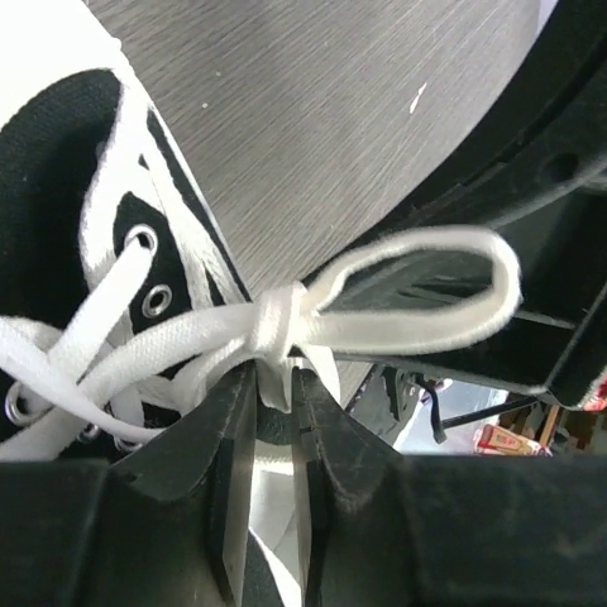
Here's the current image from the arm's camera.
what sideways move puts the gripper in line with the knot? 0.1 cm right or so.
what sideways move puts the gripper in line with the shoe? 4.6 cm left or so.
